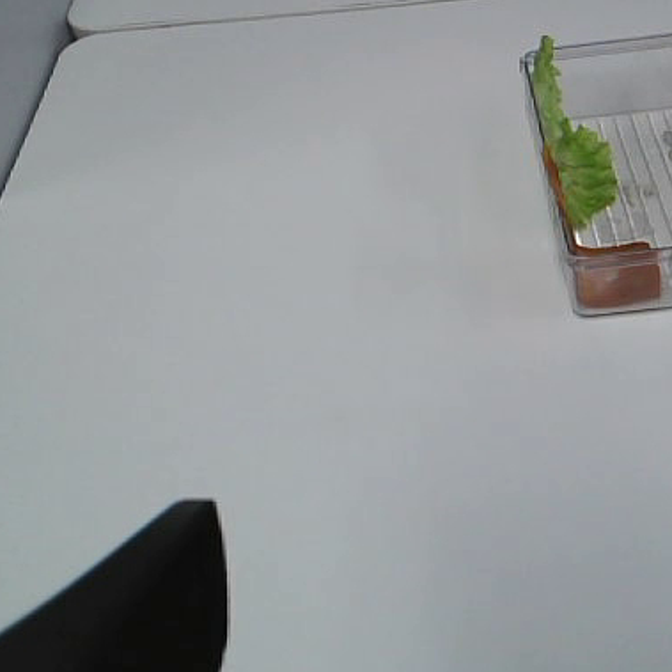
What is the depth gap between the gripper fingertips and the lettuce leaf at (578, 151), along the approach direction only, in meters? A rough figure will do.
0.39 meters
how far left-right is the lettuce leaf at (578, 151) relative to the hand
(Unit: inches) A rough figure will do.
right: 3 inches
